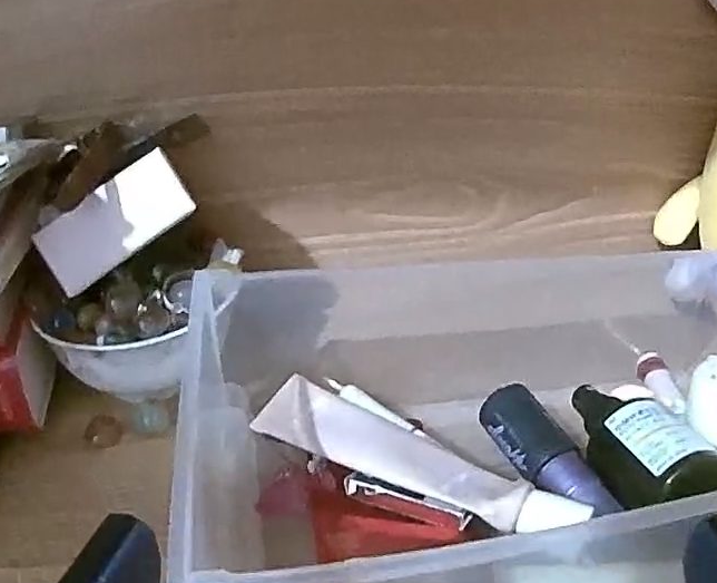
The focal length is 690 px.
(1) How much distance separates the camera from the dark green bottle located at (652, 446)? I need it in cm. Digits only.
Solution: 23.3
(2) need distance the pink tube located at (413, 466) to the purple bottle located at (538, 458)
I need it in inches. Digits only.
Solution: 2.1
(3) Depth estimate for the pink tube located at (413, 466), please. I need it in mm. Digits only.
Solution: 250
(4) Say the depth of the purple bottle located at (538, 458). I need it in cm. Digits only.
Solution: 26.1
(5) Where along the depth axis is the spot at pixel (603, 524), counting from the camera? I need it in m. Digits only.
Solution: 0.165
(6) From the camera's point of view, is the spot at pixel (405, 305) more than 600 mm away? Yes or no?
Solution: No
